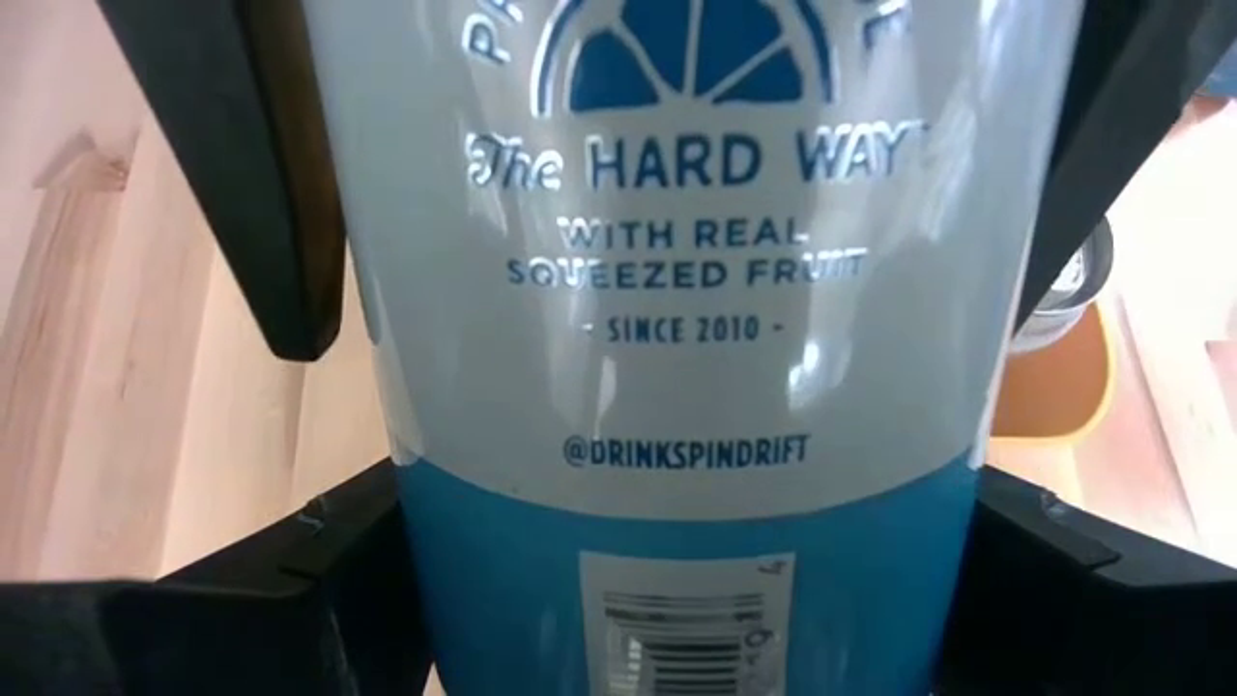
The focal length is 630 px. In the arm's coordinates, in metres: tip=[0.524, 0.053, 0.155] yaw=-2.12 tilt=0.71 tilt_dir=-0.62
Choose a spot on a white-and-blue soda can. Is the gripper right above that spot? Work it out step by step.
White-and-blue soda can: at (696, 327)
Spot straight below the gripper: (677, 452)
Error right in the picture ≈ -0.009 m, after correcting for the viewing angle (in raw pixels, the point is right of the landing spot)
Error up in the picture ≈ -0.003 m
Picture right, in the arm's axes = (cos(yaw), sin(yaw)) = (cos(-2.12), sin(-2.12)) = (-0.522, -0.853)
Picture up, in the arm's axes = (-sin(yaw), cos(yaw)) = (0.853, -0.522)
Move = error right × picture right + error up × picture up = -0.009 × (-0.522, -0.853) + (-0.003) × (0.853, -0.522) = (0.002, 0.009) m
Goal = tip + move = (0.524, 0.053) + (0.002, 0.009) = (0.526, 0.062) m
Length of the move = √(0.002² + 0.009²) = 0.009 m
Lined up (within 0.02 m)? 0.009 < 0.02, so yes
